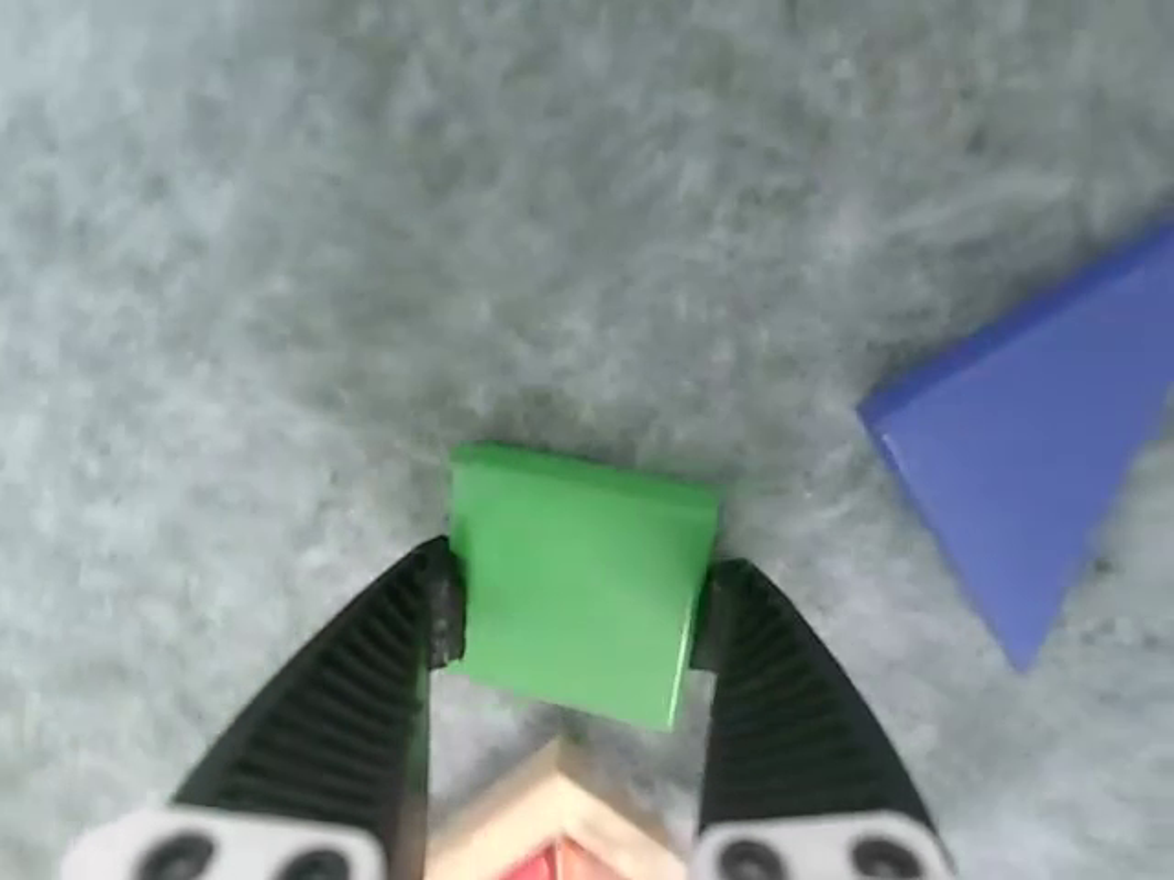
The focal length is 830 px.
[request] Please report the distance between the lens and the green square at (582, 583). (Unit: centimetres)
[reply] 11 centimetres.
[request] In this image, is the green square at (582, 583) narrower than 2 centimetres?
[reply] no
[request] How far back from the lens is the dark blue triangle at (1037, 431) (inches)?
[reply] Around 4 inches.
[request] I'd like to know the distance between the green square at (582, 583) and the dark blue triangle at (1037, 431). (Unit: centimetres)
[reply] About 6 centimetres.
